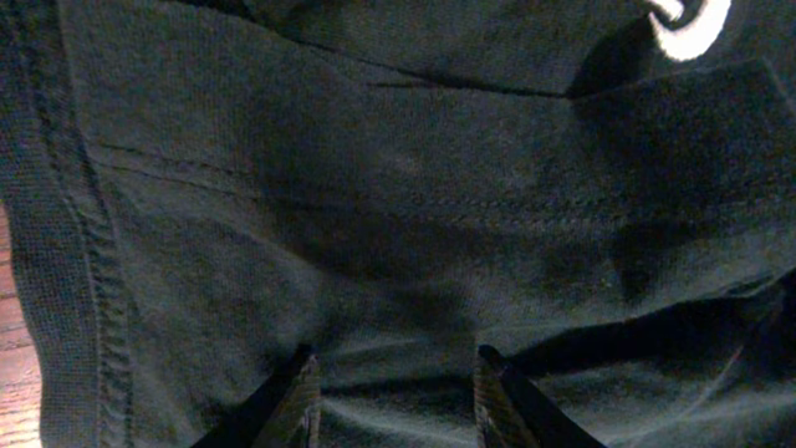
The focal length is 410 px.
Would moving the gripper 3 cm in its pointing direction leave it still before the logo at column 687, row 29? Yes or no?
No.
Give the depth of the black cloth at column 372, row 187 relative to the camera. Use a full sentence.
The black cloth at column 372, row 187 appears at a camera distance of 8.9 cm.
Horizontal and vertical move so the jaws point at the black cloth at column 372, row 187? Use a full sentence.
In its own frame, the gripper should go toward the black cloth at column 372, row 187 by 0.5 cm to the left and 4.0 cm up.
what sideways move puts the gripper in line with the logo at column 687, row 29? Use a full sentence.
Seen from the wrist camera, the logo at column 687, row 29 is offset from the fingertips by 5.8 cm to the right.
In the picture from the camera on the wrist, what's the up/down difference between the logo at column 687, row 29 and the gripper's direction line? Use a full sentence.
In the gripper's own frame, the logo at column 687, row 29's up/down displacement from the approach line is 7.2 cm up.
